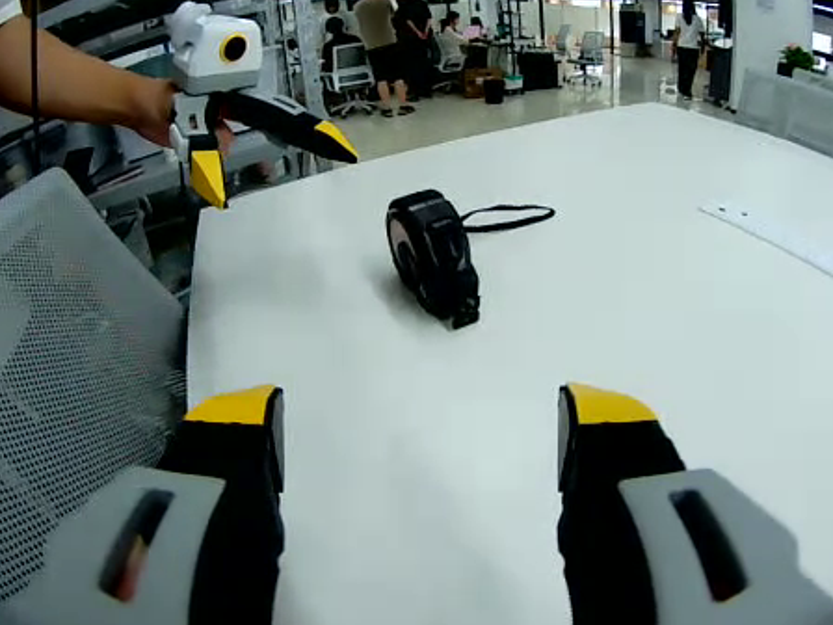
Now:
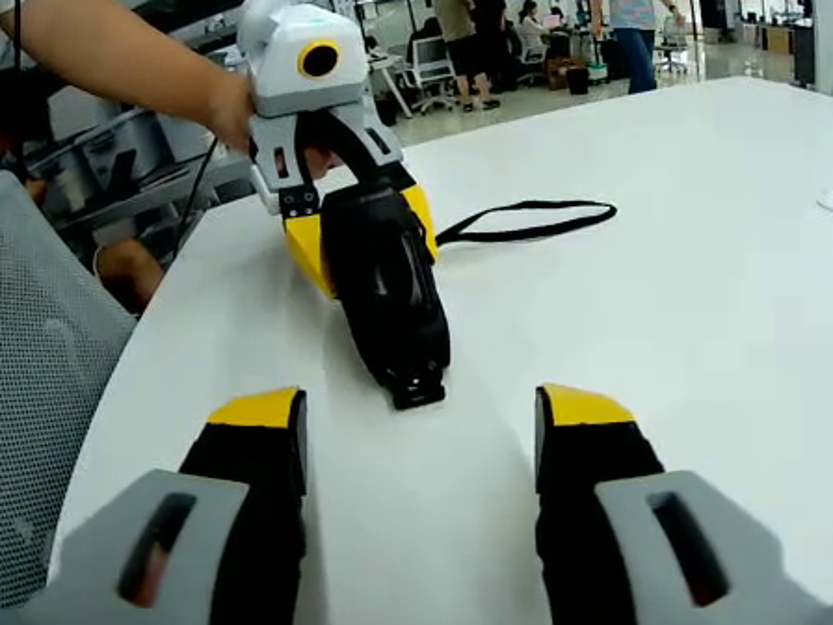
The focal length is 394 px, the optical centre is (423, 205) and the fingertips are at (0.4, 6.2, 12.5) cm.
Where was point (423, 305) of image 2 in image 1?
[467, 268]
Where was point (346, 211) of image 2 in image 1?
[419, 209]
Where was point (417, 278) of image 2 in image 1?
[464, 251]
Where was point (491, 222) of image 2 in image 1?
[477, 219]
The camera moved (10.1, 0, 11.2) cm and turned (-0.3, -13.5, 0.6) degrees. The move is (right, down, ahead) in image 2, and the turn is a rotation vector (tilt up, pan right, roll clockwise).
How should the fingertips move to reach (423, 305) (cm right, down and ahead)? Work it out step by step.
Match in image 1: (467, 268)
Lens distortion: small
Without the rotation = (467, 268) rotated by (0.3, 13.5, -0.6) degrees = (566, 268)
Shift in x = 566 − 423 = 143 px
Pixels from centre = 566 − 423 = 143 px
Depth = (focal length × move right − pixels from centre × move ahead) ÷ shift = (394 × 10.1 − 143 × 11.2) ÷ 143 = (3979.4 − 1601.6) ÷ 143 = 2377.8 ÷ 143 = 16.6 cm
Right of the camera = (x − centre x) × depth ÷ focal length = (423 − 423) × 16.6 ÷ 394 = 0.0 cm
Down from the camera = (y − centre y) × depth ÷ focal length = (305 − 205) × 16.6 ÷ 394 = 4.2 cm
Offset = (right, down, depth) − fingertips = (0.0, 4.2, 16.6) − (0.4, 6.2, 12.5) = (-0.4, -2.0, 4.1) cm
Between the fingers? no
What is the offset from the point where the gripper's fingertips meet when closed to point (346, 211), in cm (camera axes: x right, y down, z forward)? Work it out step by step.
Match in image 1: (419, 209)
Lens distortion: small
Without the rotation = (419, 209) rotated by (0.3, 13.5, -0.6) degrees = (513, 207)
Shift in x = 513 − 346 = 167 px
Pixels from centre = 513 − 423 = 90 px
Depth = (focal length × move right − pixels from centre × move ahead) ÷ shift = (394 × 10.1 − 90 × 11.2) ÷ 167 = (3979.4 − 1008) ÷ 167 = 2971.4 ÷ 167 = 17.8 cm
Right of the camera = (x − centre x) × depth ÷ focal length = (346 − 423) × 17.8 ÷ 394 = -3.5 cm
Down from the camera = (y − centre y) × depth ÷ focal length = (211 − 205) × 17.8 ÷ 394 = 0.3 cm
Offset = (right, down, depth) − fingertips = (-3.5, 0.3, 17.8) − (0.4, 6.2, 12.5) = (-3.9, -5.9, 5.3) cm
Between the fingers? no
